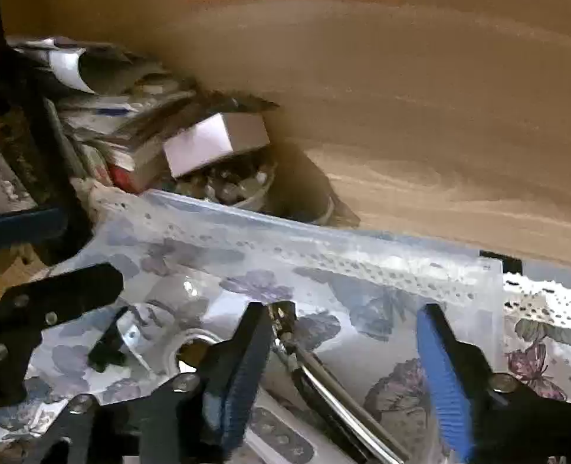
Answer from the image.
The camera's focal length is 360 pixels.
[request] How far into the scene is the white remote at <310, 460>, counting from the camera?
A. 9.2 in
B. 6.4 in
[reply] B
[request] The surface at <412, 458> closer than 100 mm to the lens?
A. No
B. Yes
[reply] A
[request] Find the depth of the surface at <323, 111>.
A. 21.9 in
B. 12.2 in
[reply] B
